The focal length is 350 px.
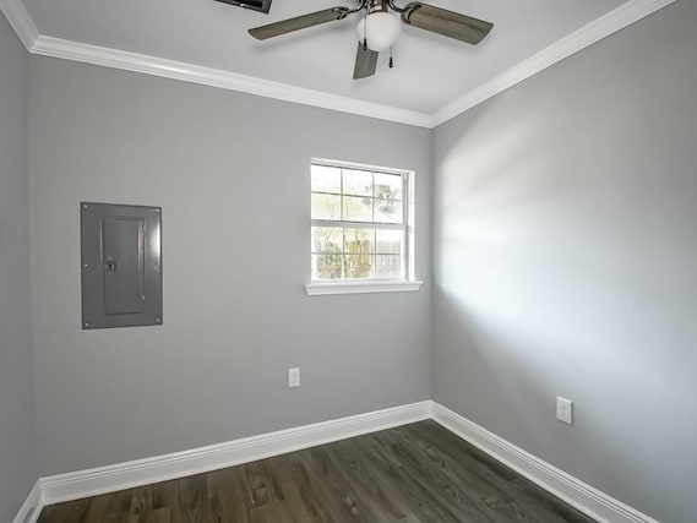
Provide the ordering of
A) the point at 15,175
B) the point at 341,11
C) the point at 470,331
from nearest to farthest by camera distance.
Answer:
the point at 341,11, the point at 15,175, the point at 470,331

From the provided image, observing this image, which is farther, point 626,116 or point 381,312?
point 381,312

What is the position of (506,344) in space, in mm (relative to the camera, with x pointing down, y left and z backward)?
(549, -1044, -2295)

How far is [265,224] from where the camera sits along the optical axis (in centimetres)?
243

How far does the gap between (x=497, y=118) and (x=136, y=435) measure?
9.90ft

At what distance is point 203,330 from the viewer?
7.48ft

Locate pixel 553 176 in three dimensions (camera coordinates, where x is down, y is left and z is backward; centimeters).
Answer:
(-49, -118, -200)

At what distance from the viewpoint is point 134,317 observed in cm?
214

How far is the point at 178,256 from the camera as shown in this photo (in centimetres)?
223

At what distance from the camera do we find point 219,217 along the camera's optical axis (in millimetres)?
2317

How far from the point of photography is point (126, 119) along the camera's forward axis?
2120 mm

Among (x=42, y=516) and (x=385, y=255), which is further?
(x=385, y=255)

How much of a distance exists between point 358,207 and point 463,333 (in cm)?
127

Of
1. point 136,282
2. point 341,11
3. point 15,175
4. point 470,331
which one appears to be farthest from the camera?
point 470,331

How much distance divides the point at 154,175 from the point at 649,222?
264cm

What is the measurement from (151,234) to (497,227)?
2211 millimetres

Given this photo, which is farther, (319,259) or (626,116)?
(319,259)

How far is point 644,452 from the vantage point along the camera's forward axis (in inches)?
62.1

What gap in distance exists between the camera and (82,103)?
204 centimetres

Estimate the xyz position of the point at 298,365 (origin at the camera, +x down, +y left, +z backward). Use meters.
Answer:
(0.74, 0.35, -2.53)

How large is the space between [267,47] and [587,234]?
6.69 feet

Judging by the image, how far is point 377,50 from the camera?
4.94 feet

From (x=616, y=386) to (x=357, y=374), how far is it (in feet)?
5.35
